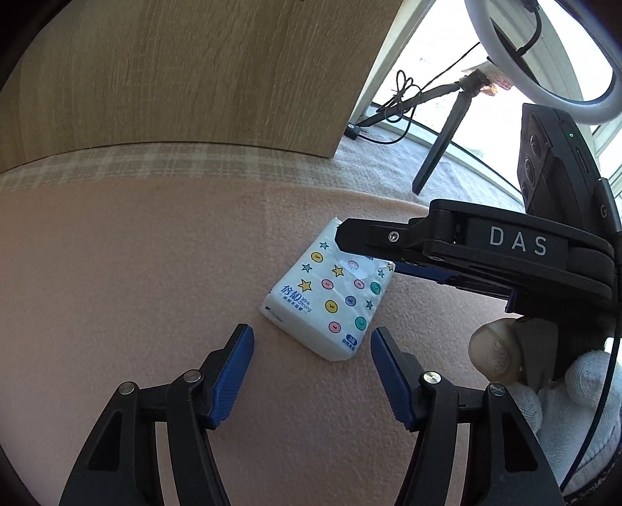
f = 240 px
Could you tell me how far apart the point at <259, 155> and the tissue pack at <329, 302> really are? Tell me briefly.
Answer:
Close to 6.2 in.
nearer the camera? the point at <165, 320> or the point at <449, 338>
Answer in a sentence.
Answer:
The point at <165, 320> is closer.
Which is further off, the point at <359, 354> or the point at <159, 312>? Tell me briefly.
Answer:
The point at <359, 354>, by depth.
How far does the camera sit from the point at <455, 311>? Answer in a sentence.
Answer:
The point at <455, 311> sits about 7.6 in away.
